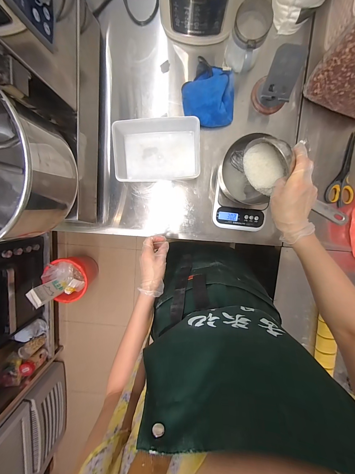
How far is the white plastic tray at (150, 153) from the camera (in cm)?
53.6
